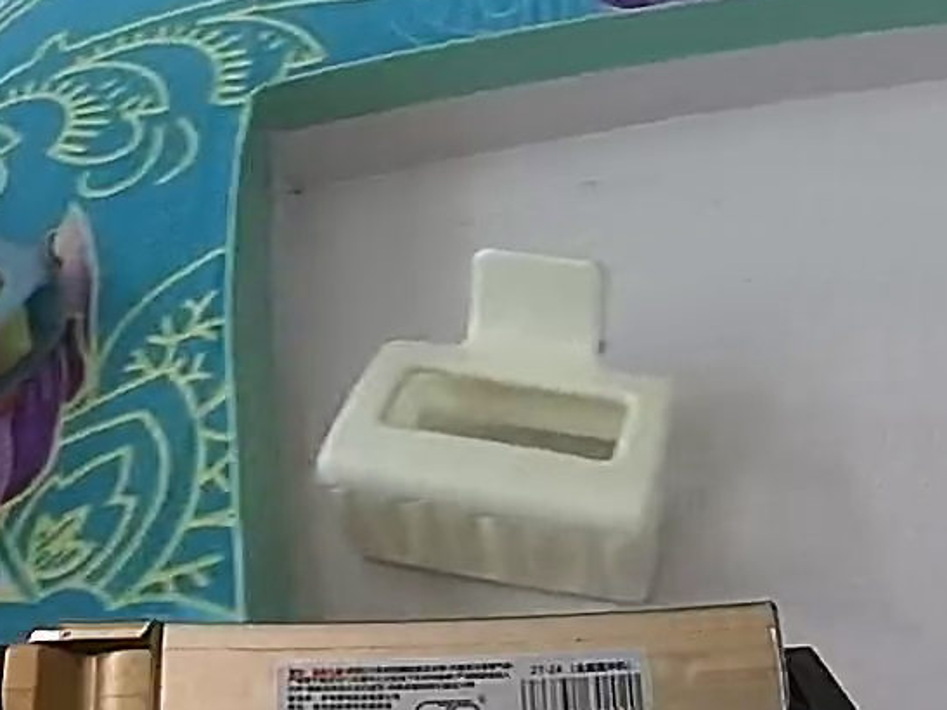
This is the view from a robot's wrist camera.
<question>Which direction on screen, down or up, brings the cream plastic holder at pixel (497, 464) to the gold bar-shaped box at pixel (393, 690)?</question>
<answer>down</answer>
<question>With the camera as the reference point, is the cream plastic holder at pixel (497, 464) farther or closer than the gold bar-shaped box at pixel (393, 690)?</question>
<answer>farther</answer>
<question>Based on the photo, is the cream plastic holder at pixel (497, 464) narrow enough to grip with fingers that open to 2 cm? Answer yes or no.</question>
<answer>no</answer>
